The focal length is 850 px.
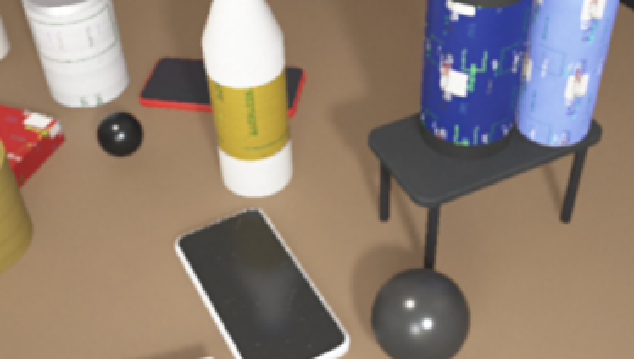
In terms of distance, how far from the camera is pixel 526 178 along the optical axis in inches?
27.95

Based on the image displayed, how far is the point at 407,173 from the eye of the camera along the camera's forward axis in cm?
58.6

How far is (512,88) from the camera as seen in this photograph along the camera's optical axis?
22.11 inches

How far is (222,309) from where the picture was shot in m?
0.61

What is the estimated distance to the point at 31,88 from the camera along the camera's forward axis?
0.82 m

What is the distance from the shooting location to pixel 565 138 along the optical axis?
0.59 m

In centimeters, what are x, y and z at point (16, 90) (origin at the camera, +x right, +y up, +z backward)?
(-28.9, 8.6, -82.1)

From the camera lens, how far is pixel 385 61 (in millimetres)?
835

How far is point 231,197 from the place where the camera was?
2.318ft

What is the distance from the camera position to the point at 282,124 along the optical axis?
670 millimetres
